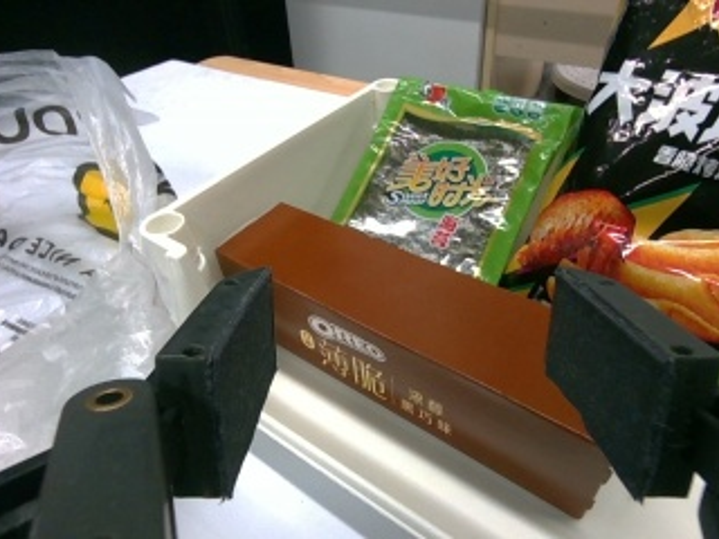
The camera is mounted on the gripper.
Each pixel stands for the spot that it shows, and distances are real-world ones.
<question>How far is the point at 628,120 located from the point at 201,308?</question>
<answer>171 mm</answer>
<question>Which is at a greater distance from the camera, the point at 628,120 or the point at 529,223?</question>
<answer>The point at 529,223</answer>
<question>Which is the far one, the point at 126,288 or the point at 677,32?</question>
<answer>The point at 677,32</answer>
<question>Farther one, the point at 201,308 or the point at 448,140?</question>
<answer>The point at 448,140</answer>
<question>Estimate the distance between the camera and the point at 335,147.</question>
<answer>292 mm</answer>
